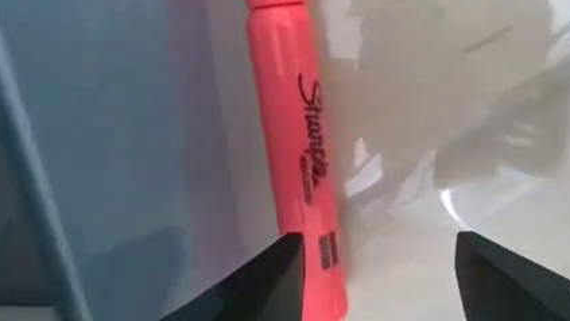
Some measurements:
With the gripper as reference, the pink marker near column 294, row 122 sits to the left.
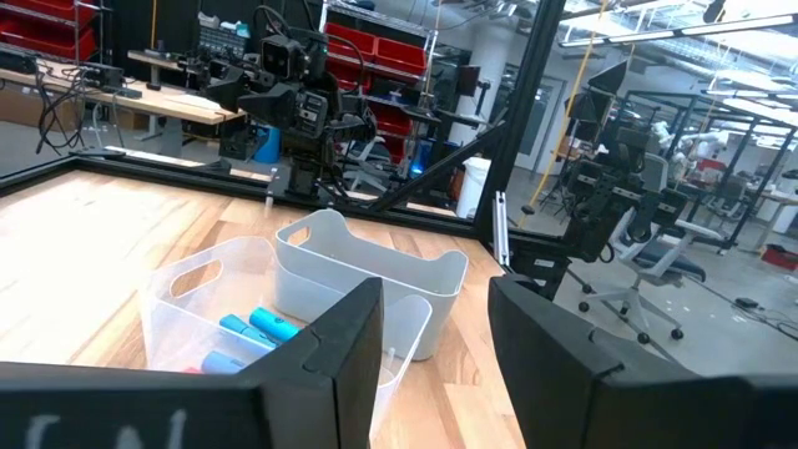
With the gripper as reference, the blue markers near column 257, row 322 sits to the left.
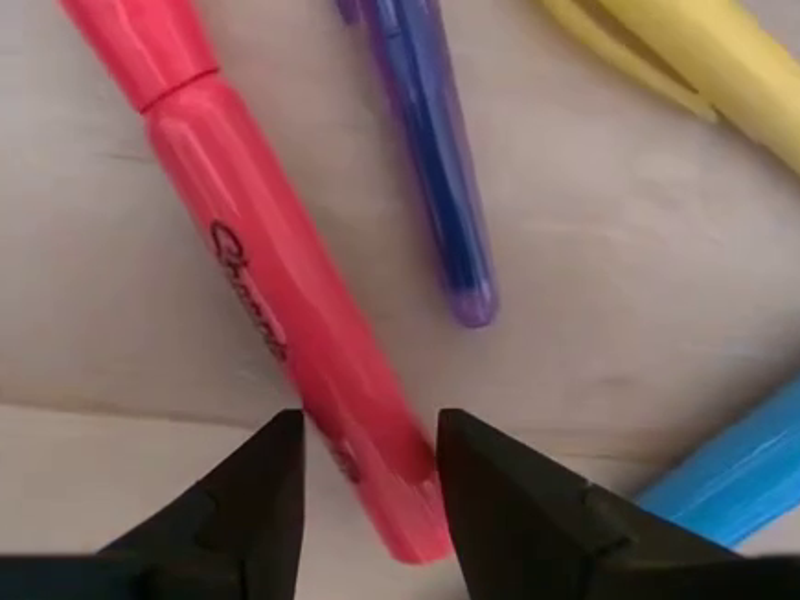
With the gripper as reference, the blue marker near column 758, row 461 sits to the right.
